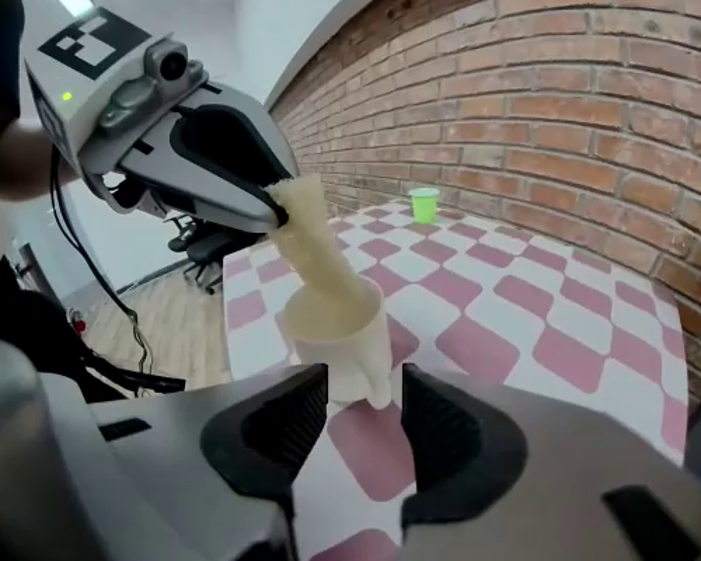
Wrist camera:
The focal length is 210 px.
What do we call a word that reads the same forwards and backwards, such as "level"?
A palindrome
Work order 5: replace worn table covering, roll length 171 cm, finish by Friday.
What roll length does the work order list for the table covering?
The work order lists a roll length of 171 cm.
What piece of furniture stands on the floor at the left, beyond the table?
A black office chair
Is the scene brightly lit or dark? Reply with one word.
Bright
For the sponge at (307, 244) and the green cup at (424, 202), whose distance to the camera is larger?
the green cup
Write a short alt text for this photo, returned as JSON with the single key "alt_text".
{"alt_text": "A robotic gripper holds a pale yellow object in a white mug on a checkered table."}
